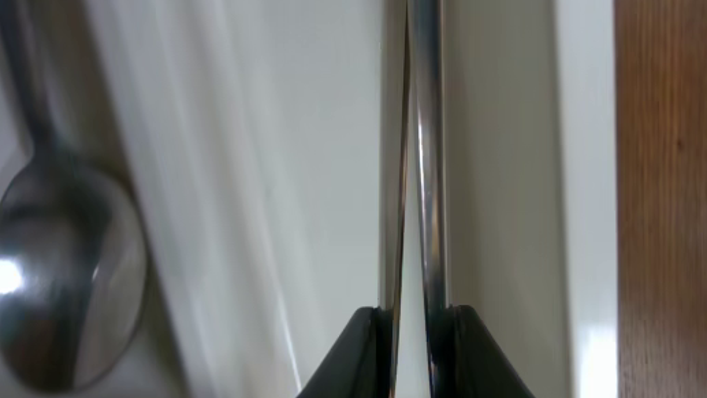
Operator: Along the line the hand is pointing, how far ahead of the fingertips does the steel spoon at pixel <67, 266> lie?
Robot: About 33 mm along the axis.
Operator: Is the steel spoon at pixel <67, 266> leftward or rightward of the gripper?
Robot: From what I can see, left.
